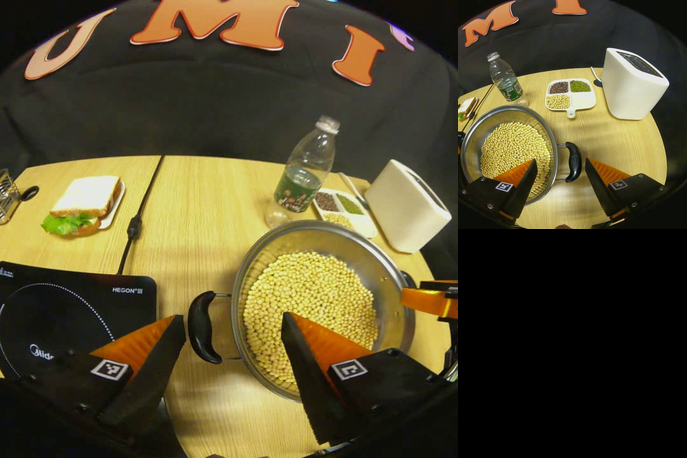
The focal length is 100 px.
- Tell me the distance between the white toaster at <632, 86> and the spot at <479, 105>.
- 0.592 m
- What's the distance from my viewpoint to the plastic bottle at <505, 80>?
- 0.200 m
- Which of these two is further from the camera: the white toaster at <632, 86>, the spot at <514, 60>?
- The spot at <514, 60>
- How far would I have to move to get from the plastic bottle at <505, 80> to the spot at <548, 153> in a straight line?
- 0.227 m
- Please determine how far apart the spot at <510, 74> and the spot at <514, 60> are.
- 0.325 m
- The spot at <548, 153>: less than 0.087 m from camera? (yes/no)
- No
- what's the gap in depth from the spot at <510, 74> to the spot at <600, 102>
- 0.107 m
